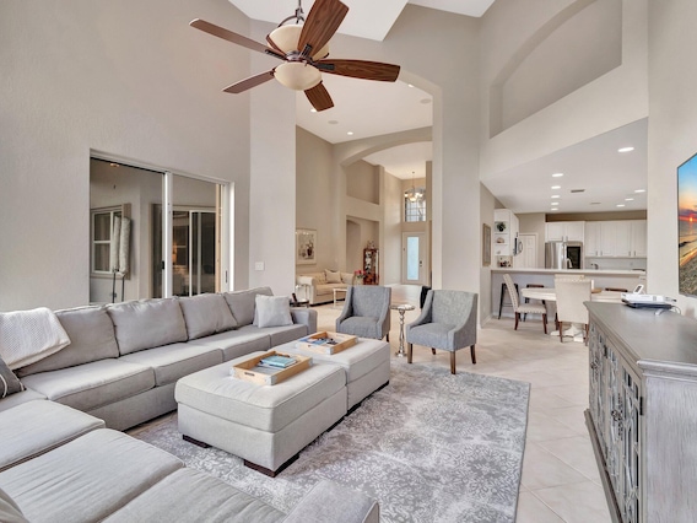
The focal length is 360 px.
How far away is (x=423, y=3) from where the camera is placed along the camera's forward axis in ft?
18.8

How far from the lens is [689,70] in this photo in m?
2.31

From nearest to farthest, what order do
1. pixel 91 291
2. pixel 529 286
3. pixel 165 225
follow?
pixel 91 291, pixel 165 225, pixel 529 286

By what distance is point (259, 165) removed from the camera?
5467mm

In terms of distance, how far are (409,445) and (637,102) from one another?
11.8 feet

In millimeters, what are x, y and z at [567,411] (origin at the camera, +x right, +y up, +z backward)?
(1797, -1234, -2986)

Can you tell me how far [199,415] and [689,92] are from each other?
12.3ft

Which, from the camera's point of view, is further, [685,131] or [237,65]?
[237,65]

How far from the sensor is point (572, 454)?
2351mm

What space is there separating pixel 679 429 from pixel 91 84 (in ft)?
16.0

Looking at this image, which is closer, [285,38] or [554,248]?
[285,38]

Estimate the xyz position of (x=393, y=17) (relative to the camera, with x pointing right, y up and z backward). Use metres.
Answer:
(0.63, 3.42, -5.09)

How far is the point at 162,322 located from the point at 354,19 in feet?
15.5

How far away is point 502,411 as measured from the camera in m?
2.94

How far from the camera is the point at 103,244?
3.88 metres

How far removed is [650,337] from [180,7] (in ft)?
17.9

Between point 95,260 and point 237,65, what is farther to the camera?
point 237,65

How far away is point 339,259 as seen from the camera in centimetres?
1038

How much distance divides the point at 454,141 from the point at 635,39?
2.86 metres

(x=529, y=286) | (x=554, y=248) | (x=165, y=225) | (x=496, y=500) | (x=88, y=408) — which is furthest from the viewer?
(x=554, y=248)

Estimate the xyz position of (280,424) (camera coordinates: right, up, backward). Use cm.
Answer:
(-39, -94, -208)

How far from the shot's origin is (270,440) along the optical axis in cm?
204

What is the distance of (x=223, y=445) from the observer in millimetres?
2227
